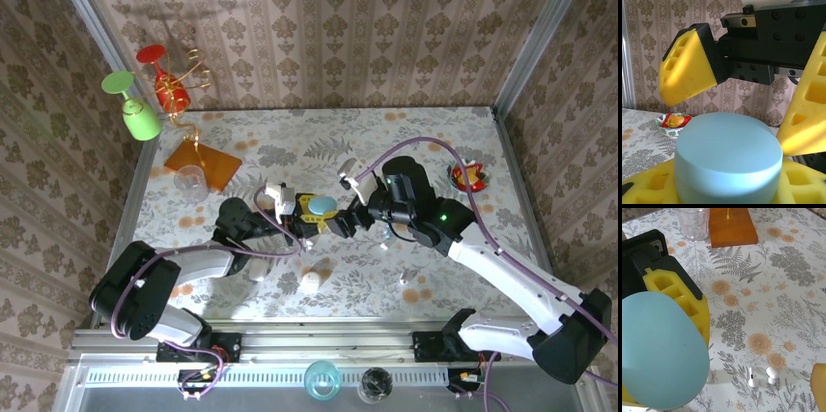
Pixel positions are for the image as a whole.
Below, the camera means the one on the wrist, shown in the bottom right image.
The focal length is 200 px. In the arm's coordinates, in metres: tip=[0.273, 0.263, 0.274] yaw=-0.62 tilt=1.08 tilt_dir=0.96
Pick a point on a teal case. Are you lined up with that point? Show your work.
Teal case: pixel (654, 350)
Where the gripper would land if lowered vertically: (715, 375)
Offset right in the image ≈ -0.027 m
Offset up in the image ≈ 0.009 m
Image right, in the arm's axes = (cos(yaw), sin(yaw)) = (cos(-0.62), sin(-0.62)) = (0.814, -0.581)
Image up, in the arm's axes = (-sin(yaw), cos(yaw)) = (0.581, 0.814)
Move = offset right * image right + offset up * image up = -0.027 * (0.814, -0.581) + 0.009 * (0.581, 0.814) = (-0.017, 0.023) m
Target = tip + move = (0.273, 0.263) + (-0.017, 0.023) = (0.256, 0.286) m
Length of the move = sqrt((-0.017)^2 + 0.023^2) = 0.029 m
Lined up (within 0.02 m)? 0.029 >= 0.02, so no
